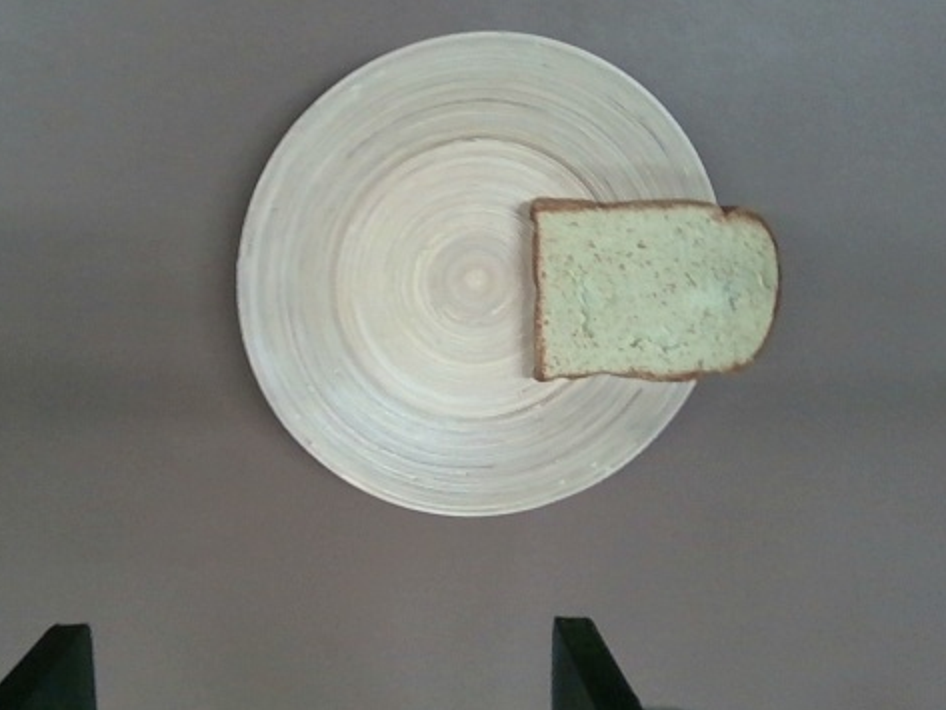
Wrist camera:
Which side of the image would the plate at (385, 283) move toward on its way to the bread, the left or the right?
=> right
Is a gripper opening of 20 cm too small to fit around the bread?
=> no
